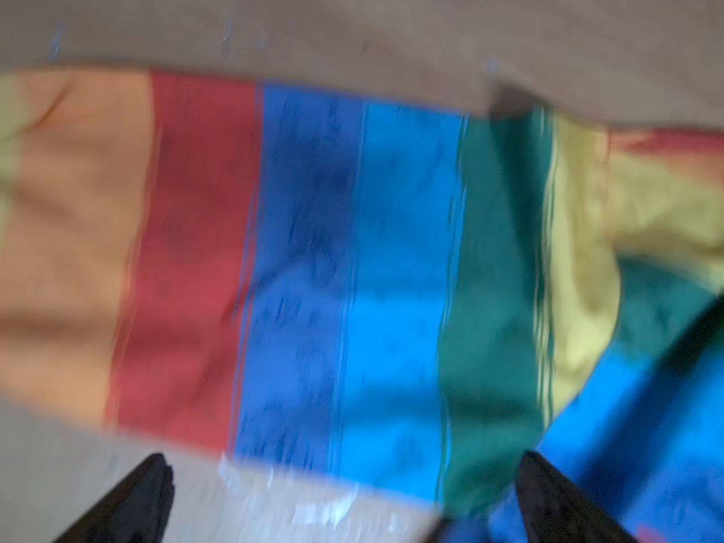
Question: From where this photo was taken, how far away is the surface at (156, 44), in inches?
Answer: Around 6.9 in.

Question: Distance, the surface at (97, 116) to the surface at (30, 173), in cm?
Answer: Best guess: 4.1 cm.

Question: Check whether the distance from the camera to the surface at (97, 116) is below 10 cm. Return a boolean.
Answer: False

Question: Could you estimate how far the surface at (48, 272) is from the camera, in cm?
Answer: 16.4 cm or so.

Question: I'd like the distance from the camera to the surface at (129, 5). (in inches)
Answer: Roughly 6.8 in from the viewpoint.

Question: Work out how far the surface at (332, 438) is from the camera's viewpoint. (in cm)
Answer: That's 19.0 cm.

